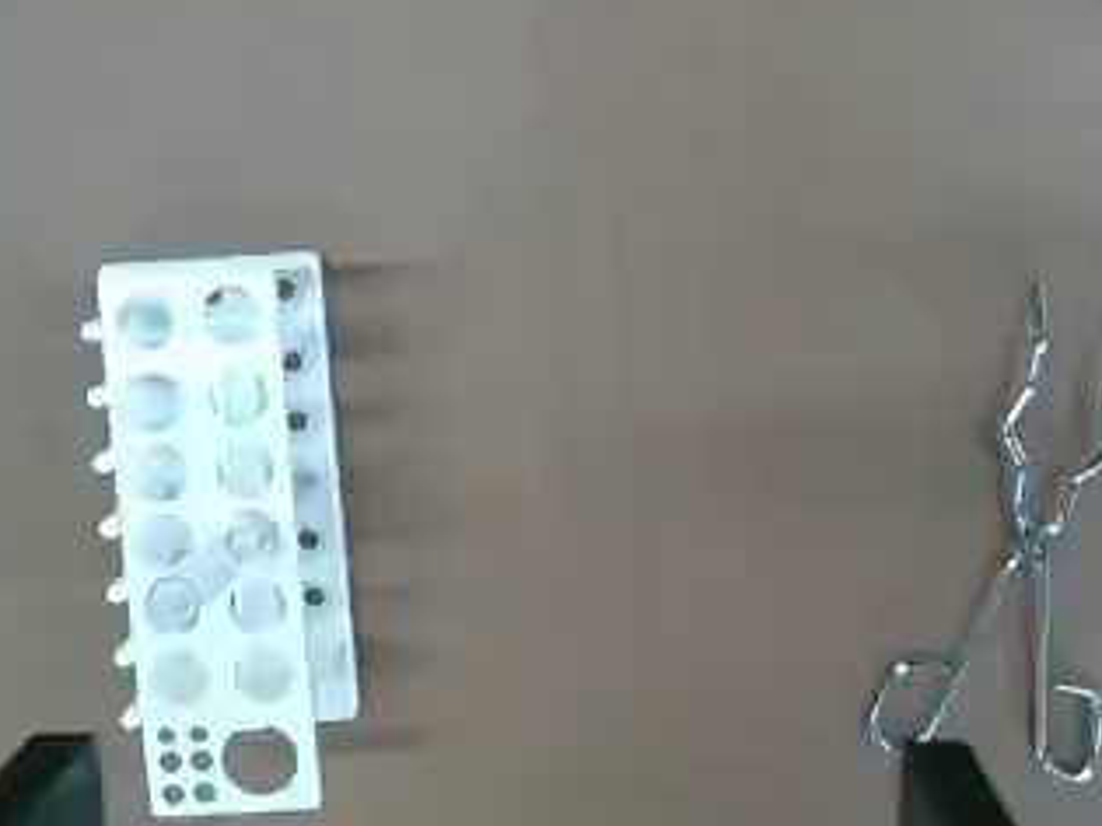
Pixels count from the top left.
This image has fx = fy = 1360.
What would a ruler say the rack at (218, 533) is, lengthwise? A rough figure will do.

224 mm.

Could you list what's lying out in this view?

There is a white plastic rack with rows of holes and a pair of metal tongs.

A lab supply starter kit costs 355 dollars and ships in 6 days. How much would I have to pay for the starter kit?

355 dollars

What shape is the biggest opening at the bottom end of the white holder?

Round, like a circle

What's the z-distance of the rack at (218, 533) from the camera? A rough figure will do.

538 mm.

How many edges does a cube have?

12 edges

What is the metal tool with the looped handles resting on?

It is resting on a plain brownish surface.

